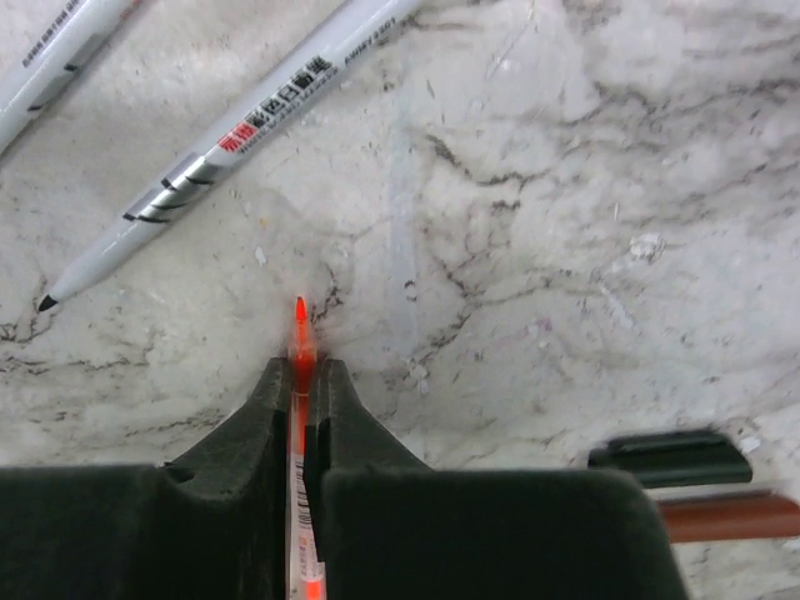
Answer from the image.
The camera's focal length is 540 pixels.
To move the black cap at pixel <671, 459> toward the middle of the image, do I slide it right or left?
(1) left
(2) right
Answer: (1)
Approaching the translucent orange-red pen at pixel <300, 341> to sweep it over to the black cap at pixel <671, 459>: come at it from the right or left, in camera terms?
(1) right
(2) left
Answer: (2)
